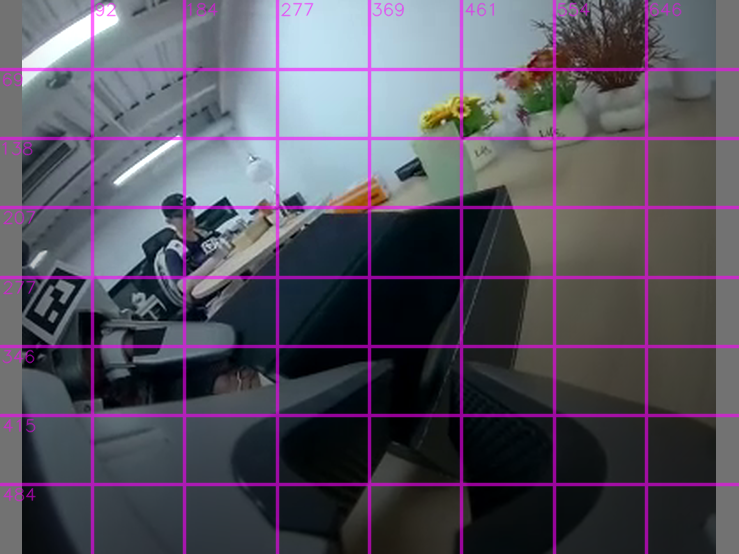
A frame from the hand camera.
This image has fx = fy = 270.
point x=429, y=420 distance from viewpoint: 4.8 in
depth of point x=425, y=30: 28.2 in
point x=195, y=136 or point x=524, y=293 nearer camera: point x=524, y=293
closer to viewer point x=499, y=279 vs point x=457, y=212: point x=499, y=279
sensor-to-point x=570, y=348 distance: 6.1 in
